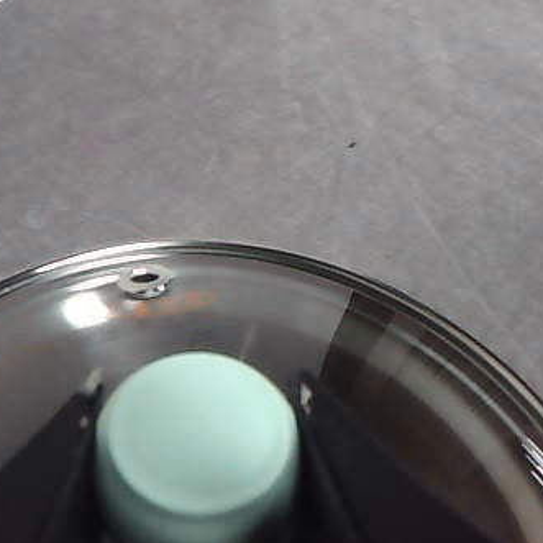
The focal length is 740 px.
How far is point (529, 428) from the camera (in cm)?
15.7
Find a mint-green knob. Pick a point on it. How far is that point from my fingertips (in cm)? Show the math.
Where the fingertips would meet: pixel (203, 403), depth ~ 12.3 cm
Mint-green knob: pixel (197, 435), depth ~ 10.1 cm
Forward = object depth - fingertip depth = 10.1 - 12.3 = -2.2 cm
Right of the fingertips ~ -0.1 cm
Down from the fingertips ~ -0.1 cm
Total distance = sqrt(forward**2 + right**2 + down**2) = sqrt((-2.2)**2 + (-0.1)**2 + (-0.1)**2) = 2.2 cm
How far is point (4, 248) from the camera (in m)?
0.379
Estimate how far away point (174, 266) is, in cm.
18.2
